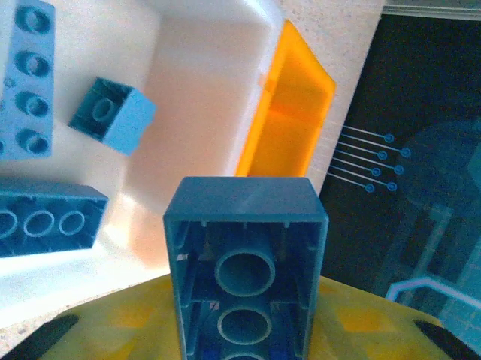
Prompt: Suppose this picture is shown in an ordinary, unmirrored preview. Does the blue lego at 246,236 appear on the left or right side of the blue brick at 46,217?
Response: right

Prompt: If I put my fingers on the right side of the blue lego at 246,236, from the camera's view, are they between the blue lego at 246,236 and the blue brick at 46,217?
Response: no

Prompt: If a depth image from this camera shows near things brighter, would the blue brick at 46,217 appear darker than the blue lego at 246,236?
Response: yes

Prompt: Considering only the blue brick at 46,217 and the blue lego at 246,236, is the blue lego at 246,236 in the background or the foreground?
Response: the foreground

